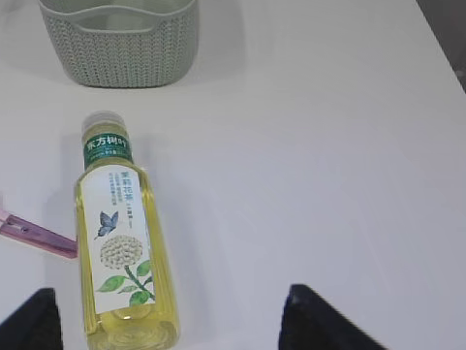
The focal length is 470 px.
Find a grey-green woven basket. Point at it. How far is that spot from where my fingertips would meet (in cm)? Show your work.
Where the fingertips would meet: at (168, 300), depth ~ 12.1 cm
Grey-green woven basket: at (119, 44), depth ~ 44.5 cm
Forward = object depth - fingertip depth = 44.5 - 12.1 = 32.4 cm
Right of the fingertips ~ -4.9 cm
Down from the fingertips ~ -17.1 cm
Distance = sqrt(forward**2 + right**2 + down**2) = sqrt(32.4**2 + (-4.9)**2 + (-17.1)**2) = 37.0 cm
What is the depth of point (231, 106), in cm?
48.8
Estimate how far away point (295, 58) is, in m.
0.53
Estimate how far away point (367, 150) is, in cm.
45.1
